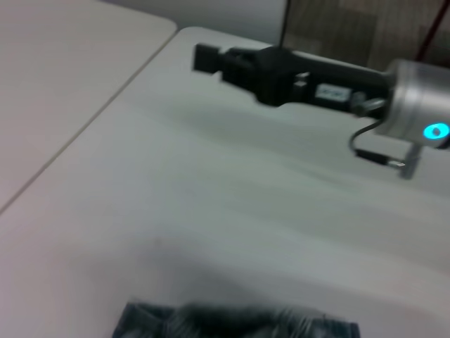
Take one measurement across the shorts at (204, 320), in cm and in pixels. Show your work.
True size ≈ 17.3 cm
Edges: (119, 320), (339, 320)
Apparent size = 339 - 119 = 220 px
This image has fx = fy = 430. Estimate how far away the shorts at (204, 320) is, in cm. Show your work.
Depth = focal length · true size / apparent size = 430 · 17.3 / 220 = 33.8 cm
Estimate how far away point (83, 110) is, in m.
0.507
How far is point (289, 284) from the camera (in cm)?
36.6
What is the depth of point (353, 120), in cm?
52.7
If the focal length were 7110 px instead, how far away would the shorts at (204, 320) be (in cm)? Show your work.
Depth = focal length · true size / apparent size = 7110 · 17.3 / 220 = 559.1 cm
